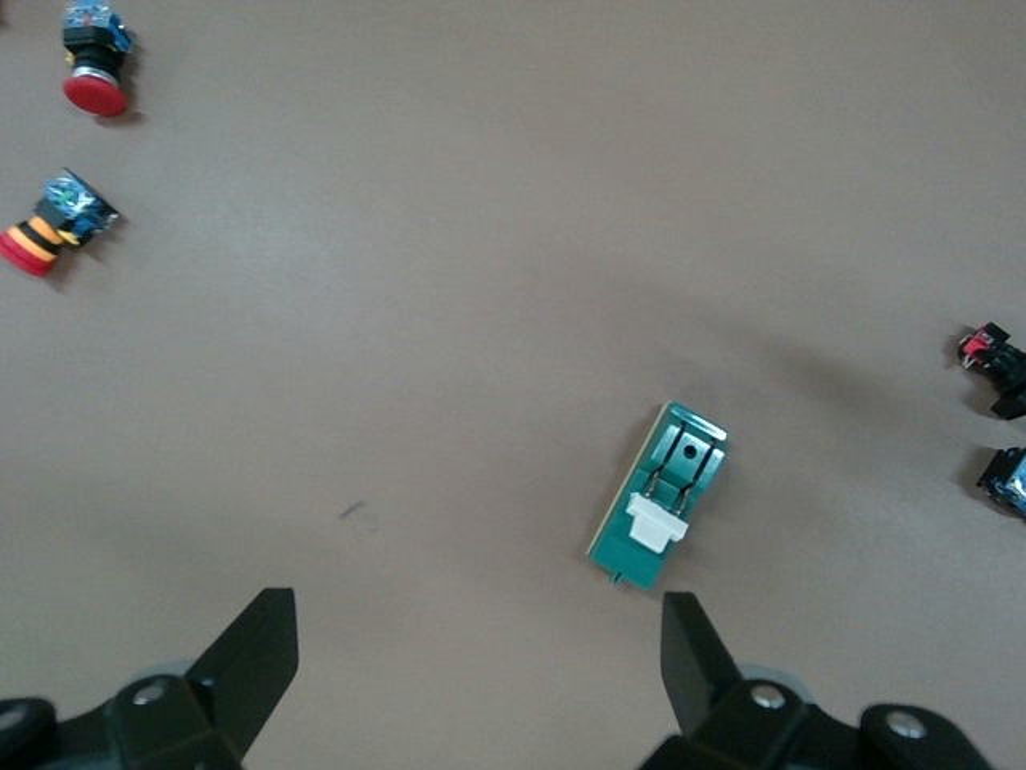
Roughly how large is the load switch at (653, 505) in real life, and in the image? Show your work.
Real size ≈ 12.3 cm
Edge pixels: (614, 581), (702, 415)
Size in the image = sqrt((702 - 614)^2 + (581 - 415)^2) = 188 px
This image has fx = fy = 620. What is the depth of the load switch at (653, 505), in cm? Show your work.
Depth = focal length * real size / size in the image = 620 * 12.3 / 188 = 40.6 cm
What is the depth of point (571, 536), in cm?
43.2
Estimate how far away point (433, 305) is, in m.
0.46
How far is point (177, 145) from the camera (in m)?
0.47
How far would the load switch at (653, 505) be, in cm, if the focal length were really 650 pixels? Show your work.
Depth = focal length * real size / size in the image = 650 * 12.3 / 188 = 42.5 cm
